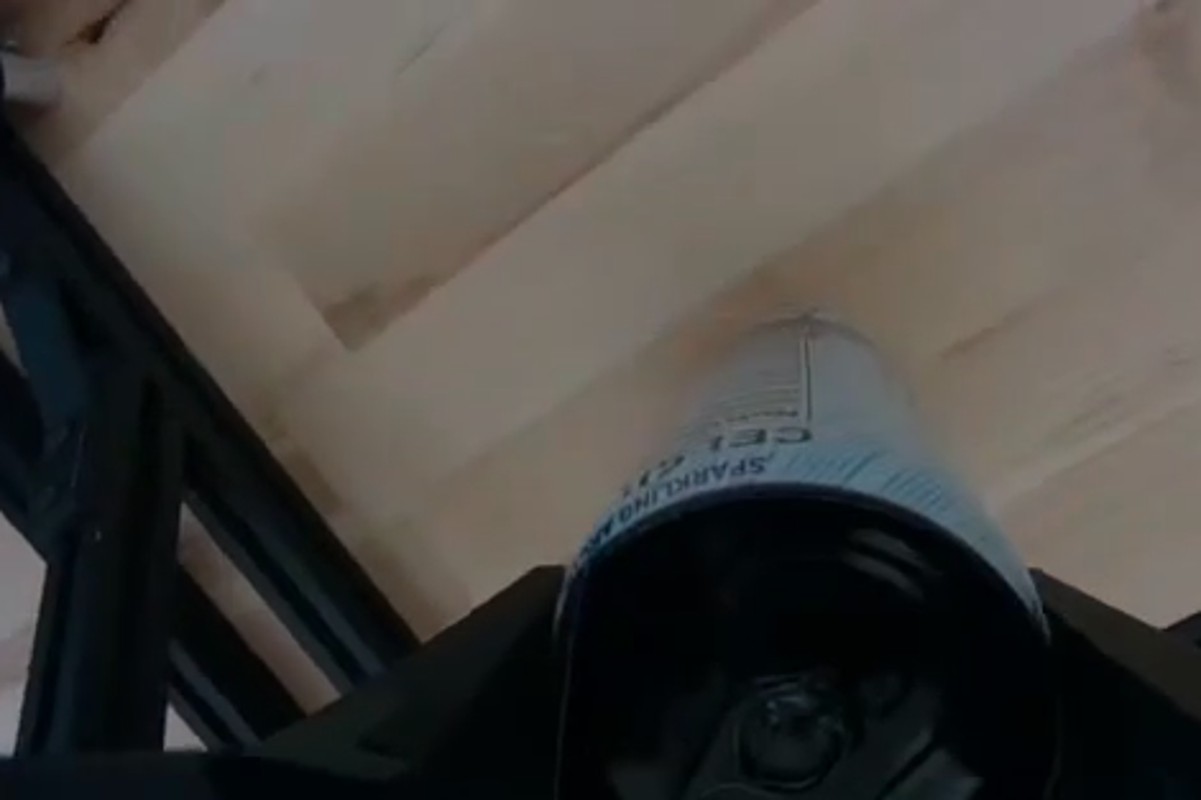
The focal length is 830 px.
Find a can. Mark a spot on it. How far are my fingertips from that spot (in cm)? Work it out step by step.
Where the fingertips would meet: at (797, 612), depth: about 11.0 cm
Can: at (808, 745), depth: about 8.6 cm
Ahead = object depth - fingertip depth = 8.6 - 11.0 = -2.4 cm
Right of the fingertips: about -0.1 cm
Down from the fingertips: about 1.0 cm
Total distance = sqrt(ahead^2 + right^2 + down^2) = sqrt((-2.4)^2 + (-0.1)^2 + 1.0^2) = 2.6 cm
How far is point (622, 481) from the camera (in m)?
0.249
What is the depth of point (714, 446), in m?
0.096
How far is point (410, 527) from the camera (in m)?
0.261
